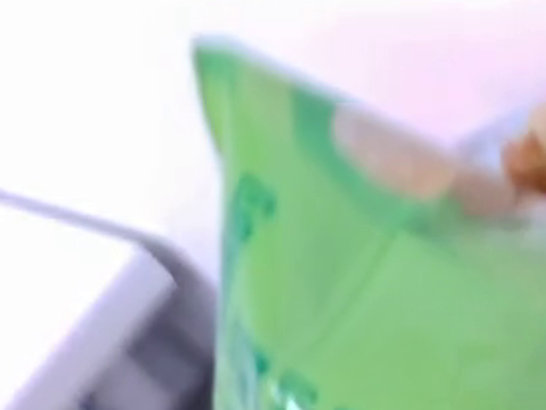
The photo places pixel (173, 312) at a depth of 75.3 cm.
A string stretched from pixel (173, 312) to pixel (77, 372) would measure 8.5 cm.
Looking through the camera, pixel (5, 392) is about 67.8 cm away.
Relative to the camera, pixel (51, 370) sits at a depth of 67.8 cm.
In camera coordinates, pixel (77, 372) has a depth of 68.9 cm.
